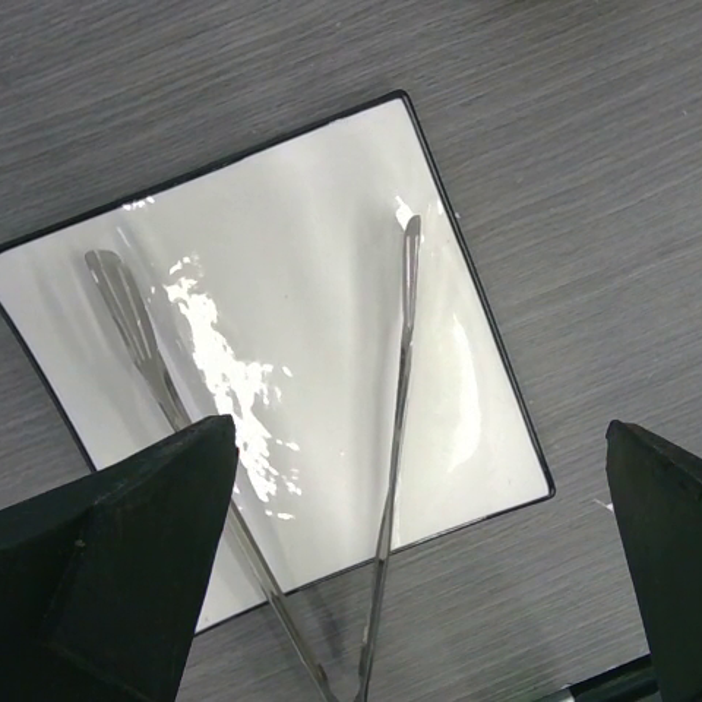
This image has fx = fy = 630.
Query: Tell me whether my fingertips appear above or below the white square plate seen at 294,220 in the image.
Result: Below
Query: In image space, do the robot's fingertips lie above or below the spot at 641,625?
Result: Above
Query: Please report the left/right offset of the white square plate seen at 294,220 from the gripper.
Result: Left 0.06 m
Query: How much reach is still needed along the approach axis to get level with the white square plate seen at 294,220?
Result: 0.16 m
